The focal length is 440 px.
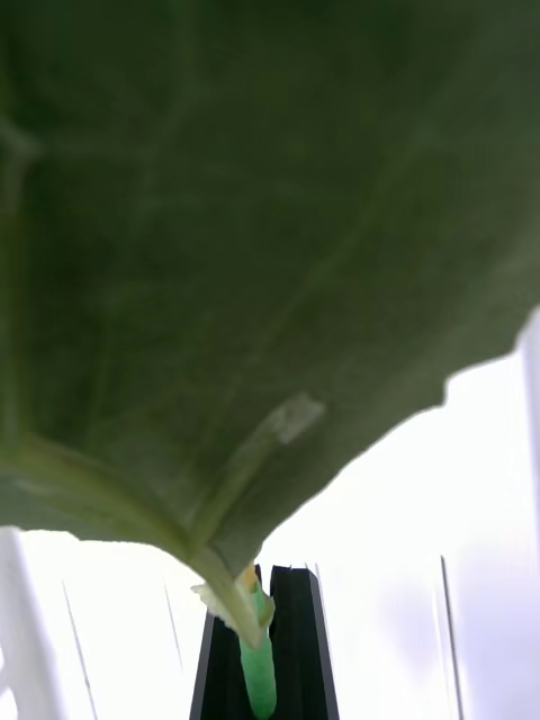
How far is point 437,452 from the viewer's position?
161mm

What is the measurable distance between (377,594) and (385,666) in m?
0.03

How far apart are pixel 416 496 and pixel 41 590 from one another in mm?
168

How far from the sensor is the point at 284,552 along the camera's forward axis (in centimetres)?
17.3

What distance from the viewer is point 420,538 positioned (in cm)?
16.6

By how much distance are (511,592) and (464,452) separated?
55 mm

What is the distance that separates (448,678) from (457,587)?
0.04 metres

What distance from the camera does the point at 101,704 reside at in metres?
0.20

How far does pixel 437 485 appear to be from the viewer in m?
0.16

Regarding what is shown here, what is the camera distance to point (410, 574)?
16.8 cm

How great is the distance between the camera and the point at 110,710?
8.00 inches

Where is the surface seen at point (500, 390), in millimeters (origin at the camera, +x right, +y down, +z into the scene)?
(82, 11, 155)

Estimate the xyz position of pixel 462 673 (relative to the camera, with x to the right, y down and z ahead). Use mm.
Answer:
(76, 122, 169)

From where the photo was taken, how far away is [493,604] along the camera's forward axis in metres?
0.16
